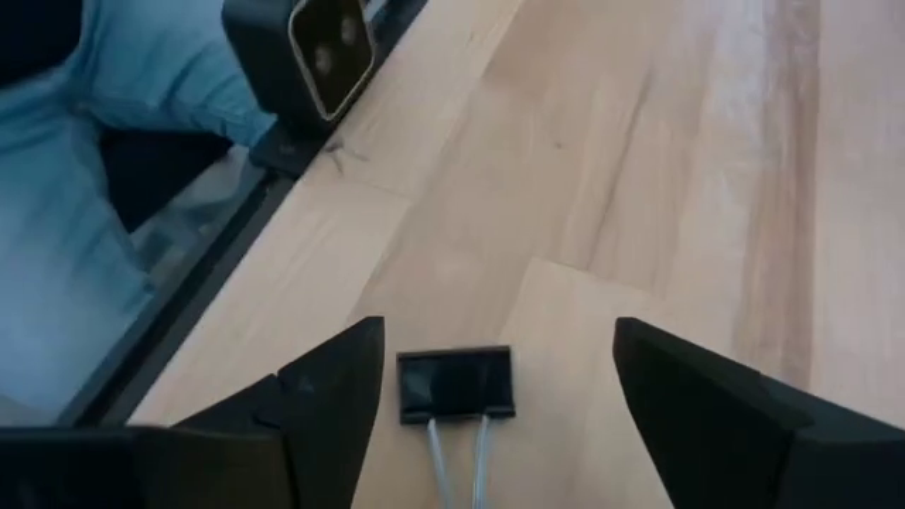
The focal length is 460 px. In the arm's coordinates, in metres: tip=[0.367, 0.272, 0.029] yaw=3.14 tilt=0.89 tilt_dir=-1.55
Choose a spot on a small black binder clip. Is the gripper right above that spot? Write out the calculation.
Small black binder clip: at (453, 388)
Where the gripper would land: (492, 374)
Gap right in the picture ≈ -0.012 m
Gap up in the picture ≈ -0.003 m
Picture right, in the arm's axes = (cos(yaw), sin(yaw)) = (cos(3.14), sin(3.14)) = (-1.000, 0.002)
Picture up, in the arm's axes = (-sin(yaw), cos(yaw)) = (-0.002, -1.000)
Move = gap right · picture right + gap up · picture up = -0.012 · (-1.000, 0.002) + (-0.003) · (-0.002, -1.000) = (0.012, 0.003) m
Target = tip + move = (0.367, 0.272) + (0.012, 0.003) = (0.379, 0.275) m
Distance to move = √(0.012² + 0.003²) = 0.012 m
Lined up (within 0.02 m)? 0.012 < 0.02, so yes
